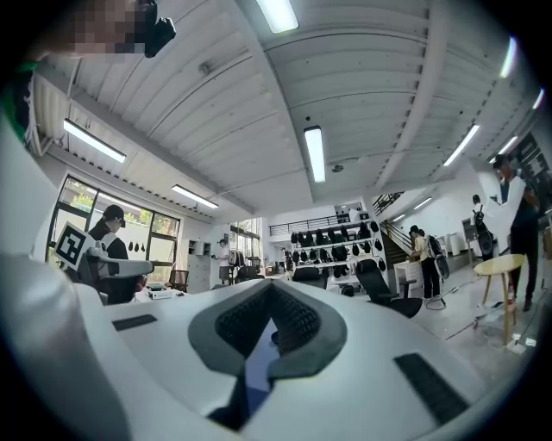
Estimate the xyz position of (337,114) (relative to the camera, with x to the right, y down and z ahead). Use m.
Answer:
(0.847, -1.374, 1.382)

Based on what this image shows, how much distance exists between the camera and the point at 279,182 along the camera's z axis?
291.3cm

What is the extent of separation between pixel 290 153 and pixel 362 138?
125.8 cm

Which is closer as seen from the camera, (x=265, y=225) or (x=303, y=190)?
(x=303, y=190)

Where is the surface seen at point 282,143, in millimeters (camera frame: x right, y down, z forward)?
(125, -1156, 1876)

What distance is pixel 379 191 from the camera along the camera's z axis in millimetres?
3036

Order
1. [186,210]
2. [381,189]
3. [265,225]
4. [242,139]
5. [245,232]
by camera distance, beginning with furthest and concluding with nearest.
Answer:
1. [265,225]
2. [245,232]
3. [186,210]
4. [381,189]
5. [242,139]

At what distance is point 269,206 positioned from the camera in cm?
416.7

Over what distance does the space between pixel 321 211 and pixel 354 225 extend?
5.745m

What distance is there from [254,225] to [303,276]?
14.934 feet

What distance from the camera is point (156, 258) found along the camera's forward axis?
2988 mm

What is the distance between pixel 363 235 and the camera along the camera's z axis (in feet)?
8.480

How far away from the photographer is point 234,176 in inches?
101.72

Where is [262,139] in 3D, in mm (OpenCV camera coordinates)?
(-177, -1173, 1780)

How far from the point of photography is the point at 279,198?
3.677m

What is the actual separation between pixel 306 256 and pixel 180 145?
3.204 metres

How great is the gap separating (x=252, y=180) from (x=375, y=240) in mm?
3015

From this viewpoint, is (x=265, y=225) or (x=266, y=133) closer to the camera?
(x=266, y=133)

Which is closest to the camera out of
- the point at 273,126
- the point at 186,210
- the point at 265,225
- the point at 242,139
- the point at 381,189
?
the point at 273,126

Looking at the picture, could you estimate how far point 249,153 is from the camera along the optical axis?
2.047 meters

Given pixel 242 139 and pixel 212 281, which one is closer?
pixel 242 139

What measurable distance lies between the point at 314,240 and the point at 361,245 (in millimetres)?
1122

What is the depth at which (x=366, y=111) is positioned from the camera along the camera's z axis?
4.123 ft
